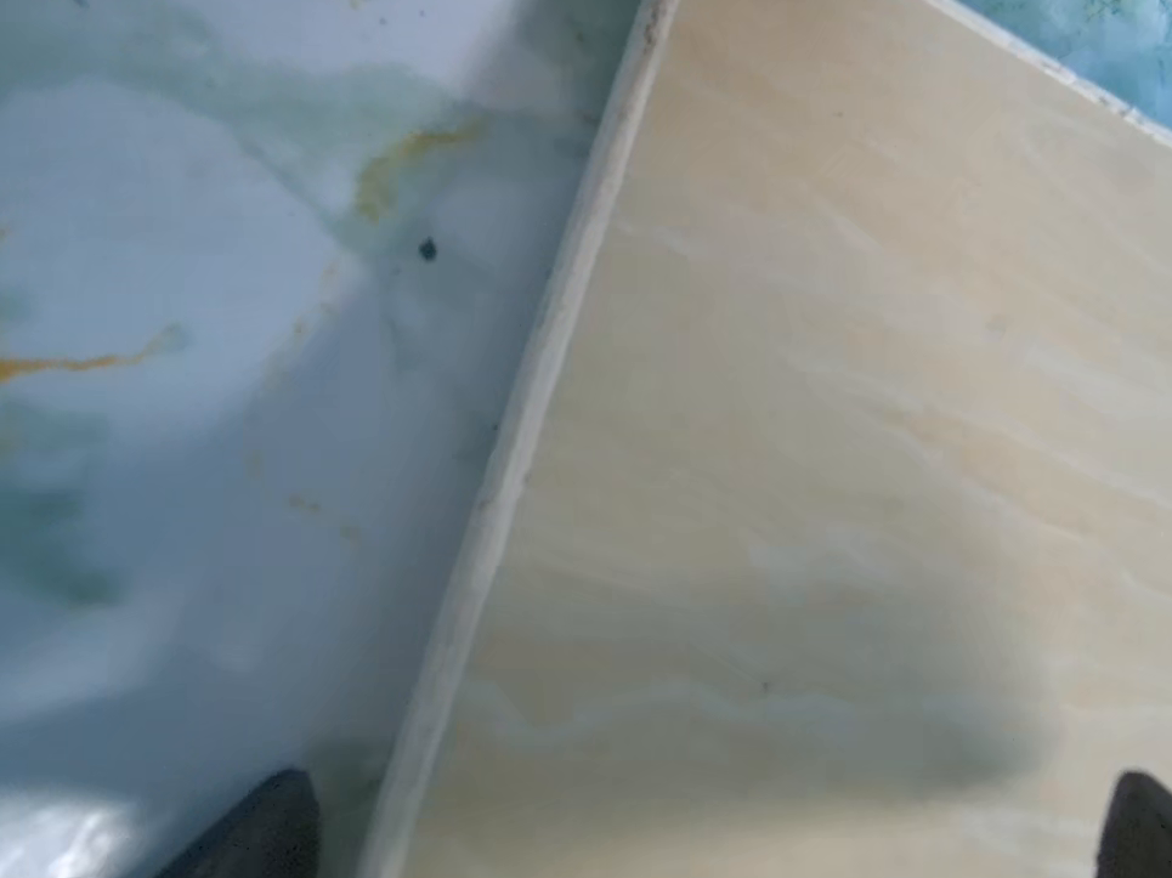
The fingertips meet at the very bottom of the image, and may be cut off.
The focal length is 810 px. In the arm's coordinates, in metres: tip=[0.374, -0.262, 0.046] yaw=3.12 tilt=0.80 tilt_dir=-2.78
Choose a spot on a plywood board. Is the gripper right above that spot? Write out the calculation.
Plywood board: at (1011, 479)
Spot straight below the gripper: (548, 704)
Error right in the picture: about 0.066 m
Error up in the picture: about 0.024 m
Picture right, in the arm's axes = (cos(yaw), sin(yaw)) = (cos(3.12), sin(3.12)) = (-1.000, 0.022)
Picture up, in the arm's axes = (-sin(yaw), cos(yaw)) = (-0.022, -1.000)
Move = error right * picture right + error up * picture up = 0.066 * (-1.000, 0.022) + 0.024 * (-0.022, -1.000) = (-0.067, -0.023) m
Goal = tip + move = (0.374, -0.262) + (-0.067, -0.023) = (0.307, -0.285) m
Distance to move = sqrt((-0.067)^2 + (-0.023)^2) = 0.071 m
Lined up (within 0.02 m)? 0.071 >= 0.02, so no
